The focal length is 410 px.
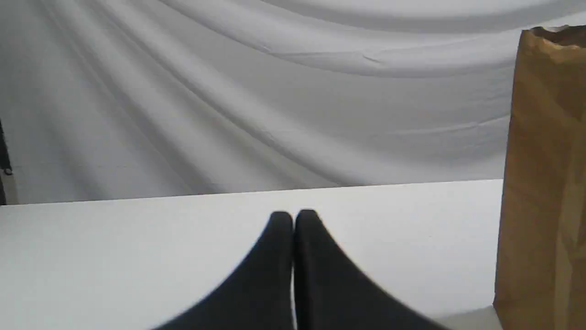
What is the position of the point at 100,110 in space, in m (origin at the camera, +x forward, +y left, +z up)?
(1.206, 0.544, 0.088)

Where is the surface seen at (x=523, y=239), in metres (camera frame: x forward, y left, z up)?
(0.360, -0.204, -0.085)

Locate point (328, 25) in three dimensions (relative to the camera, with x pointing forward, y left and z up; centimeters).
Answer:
(111.4, -10.8, 31.1)

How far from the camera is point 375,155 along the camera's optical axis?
1.278 metres

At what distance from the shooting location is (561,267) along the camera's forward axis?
0.308 m

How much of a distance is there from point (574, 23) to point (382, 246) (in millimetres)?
968

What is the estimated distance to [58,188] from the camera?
1295 mm

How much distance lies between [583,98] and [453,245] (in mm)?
295

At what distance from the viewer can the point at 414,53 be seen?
113.1 cm

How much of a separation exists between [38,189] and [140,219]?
836mm

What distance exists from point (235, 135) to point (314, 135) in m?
0.241

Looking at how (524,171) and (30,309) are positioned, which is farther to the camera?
(30,309)

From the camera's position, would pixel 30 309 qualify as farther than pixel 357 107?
No

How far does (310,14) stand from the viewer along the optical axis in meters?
1.107

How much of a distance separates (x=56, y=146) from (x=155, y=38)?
458 millimetres

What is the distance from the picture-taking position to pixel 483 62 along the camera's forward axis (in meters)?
1.143

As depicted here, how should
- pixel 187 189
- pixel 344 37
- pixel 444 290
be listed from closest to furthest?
pixel 444 290 < pixel 344 37 < pixel 187 189

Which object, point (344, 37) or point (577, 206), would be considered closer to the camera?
point (577, 206)

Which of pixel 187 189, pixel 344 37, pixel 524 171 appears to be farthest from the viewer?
pixel 187 189

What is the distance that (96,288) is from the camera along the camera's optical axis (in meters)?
0.501

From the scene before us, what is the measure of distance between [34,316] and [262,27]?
2.811 ft

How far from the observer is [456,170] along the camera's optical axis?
130.6 centimetres

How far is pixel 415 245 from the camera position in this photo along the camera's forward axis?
0.538m
